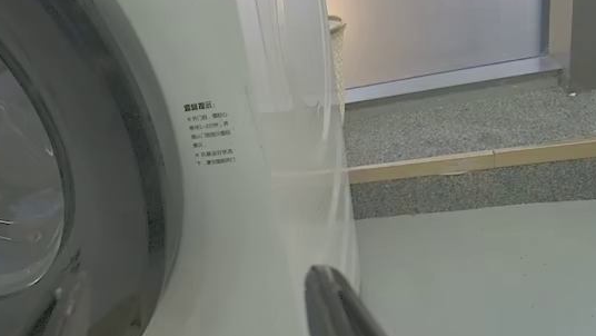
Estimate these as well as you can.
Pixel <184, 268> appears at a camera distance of 45.5 cm.
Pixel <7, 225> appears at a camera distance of 51.4 cm.
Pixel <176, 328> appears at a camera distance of 48.6 cm.
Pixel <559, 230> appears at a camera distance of 105.8 cm.
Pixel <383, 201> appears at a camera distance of 117.1 cm.
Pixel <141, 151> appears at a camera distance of 36.7 cm.
